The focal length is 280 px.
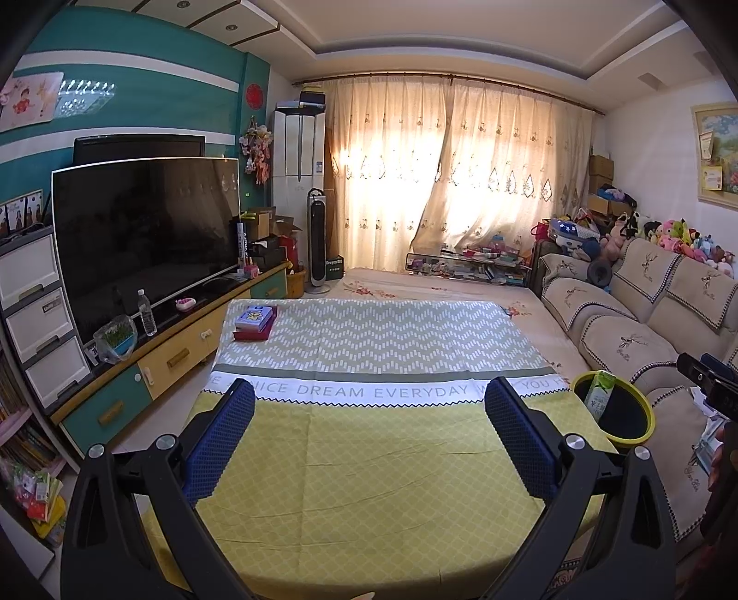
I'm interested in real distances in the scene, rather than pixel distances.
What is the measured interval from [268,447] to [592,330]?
5.538 ft

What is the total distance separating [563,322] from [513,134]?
78.28 inches

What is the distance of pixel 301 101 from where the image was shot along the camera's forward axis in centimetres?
216.5

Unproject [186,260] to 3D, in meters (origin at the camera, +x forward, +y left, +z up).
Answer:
(1.570, 1.173, 0.288)

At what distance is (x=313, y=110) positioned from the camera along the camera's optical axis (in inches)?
88.30

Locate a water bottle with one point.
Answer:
[146, 313]

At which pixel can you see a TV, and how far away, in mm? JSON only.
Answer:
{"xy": [148, 240], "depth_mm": 1243}

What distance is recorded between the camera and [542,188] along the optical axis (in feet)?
7.85

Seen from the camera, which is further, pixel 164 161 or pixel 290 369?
pixel 164 161

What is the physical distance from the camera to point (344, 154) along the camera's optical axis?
9.037 ft

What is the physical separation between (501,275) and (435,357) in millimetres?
2390

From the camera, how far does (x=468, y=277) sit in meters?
2.60

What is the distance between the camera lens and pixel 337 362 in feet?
1.51

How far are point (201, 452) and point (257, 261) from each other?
2.19m

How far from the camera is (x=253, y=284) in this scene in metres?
1.88

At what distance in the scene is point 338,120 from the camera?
261.0 centimetres

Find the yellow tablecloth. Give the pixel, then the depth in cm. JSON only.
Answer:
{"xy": [392, 462], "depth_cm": 28.5}

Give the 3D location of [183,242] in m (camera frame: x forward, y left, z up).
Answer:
(1.518, 1.172, 0.401)

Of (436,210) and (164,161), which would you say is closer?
(164,161)

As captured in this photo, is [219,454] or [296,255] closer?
[219,454]
